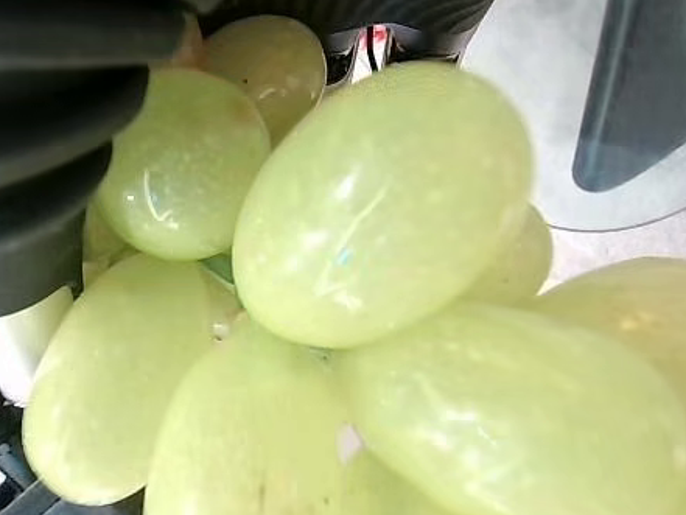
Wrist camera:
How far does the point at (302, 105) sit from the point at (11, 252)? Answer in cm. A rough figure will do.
6 cm.
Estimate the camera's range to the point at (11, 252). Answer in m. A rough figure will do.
0.06 m.
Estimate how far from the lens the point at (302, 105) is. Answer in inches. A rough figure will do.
4 in.
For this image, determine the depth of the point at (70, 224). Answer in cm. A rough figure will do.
6 cm.
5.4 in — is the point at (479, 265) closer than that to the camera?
Yep.
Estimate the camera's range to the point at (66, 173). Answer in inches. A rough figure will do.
2 in.
